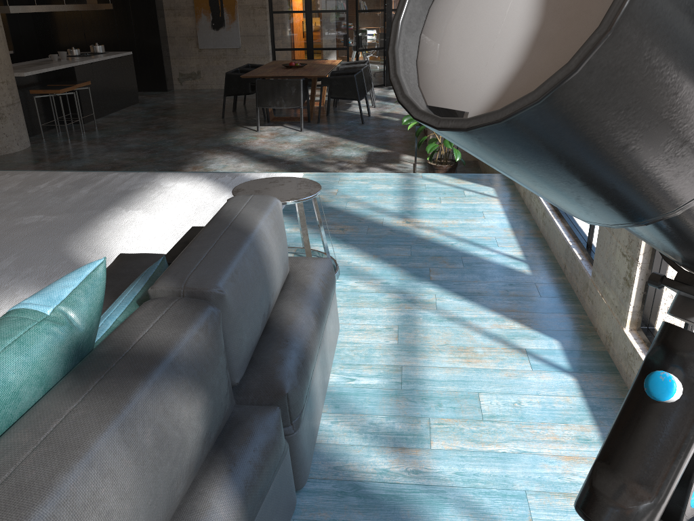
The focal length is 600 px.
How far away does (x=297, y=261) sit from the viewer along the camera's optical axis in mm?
2406

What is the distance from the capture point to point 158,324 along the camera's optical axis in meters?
1.36

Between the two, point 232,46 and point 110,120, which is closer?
point 110,120

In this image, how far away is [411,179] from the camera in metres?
4.85

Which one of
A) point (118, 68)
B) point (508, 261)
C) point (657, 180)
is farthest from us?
point (118, 68)

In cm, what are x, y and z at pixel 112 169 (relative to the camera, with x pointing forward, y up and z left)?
(709, 107, 277)

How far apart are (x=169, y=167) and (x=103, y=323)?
232 inches

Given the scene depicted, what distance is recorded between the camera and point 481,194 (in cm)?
446

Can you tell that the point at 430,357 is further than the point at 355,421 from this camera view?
Yes

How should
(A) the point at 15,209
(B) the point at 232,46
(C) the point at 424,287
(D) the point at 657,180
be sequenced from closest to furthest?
(D) the point at 657,180 < (C) the point at 424,287 < (A) the point at 15,209 < (B) the point at 232,46

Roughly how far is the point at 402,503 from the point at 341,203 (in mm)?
2817

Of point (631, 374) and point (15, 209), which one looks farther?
point (15, 209)

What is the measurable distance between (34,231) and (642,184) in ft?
13.8

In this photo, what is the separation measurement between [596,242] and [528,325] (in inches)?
22.7

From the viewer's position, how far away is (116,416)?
1.08 metres

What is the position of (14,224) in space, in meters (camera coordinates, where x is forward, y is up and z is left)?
(4.00, 0.24, 2.21)

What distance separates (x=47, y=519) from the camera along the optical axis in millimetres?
884

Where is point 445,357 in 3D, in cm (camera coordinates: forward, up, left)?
(245, -40, -40)

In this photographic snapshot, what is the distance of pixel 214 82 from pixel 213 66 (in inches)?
13.6

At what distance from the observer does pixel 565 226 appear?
3.34m

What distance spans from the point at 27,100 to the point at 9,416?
9.17m

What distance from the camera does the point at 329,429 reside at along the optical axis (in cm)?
206

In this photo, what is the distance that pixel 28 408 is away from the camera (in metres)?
1.12
